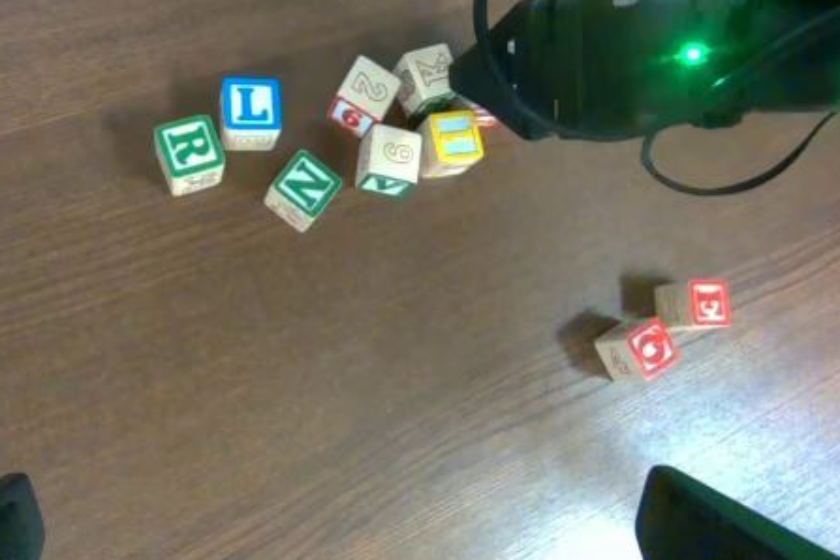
- Which half of the picture would contain the blue-faced cube @ (x=252, y=115), left or right, after a flip that keeps the top and bottom edges where they are?
A: right
B: left
- A
- Suppose I mirror this picture across its horizontal axis. Would the blue-faced cube @ (x=252, y=115) then appear on the right or left?
A: right
B: left
- B
- From the camera's view, does the neighbour cube @ (x=188, y=149) add to the count of things on the gripper's left side?
A: no
B: yes
- B
- Suppose the picture is shown in a mirror. Does the neighbour cube @ (x=188, y=149) then appear on the left?
A: no
B: yes
- A
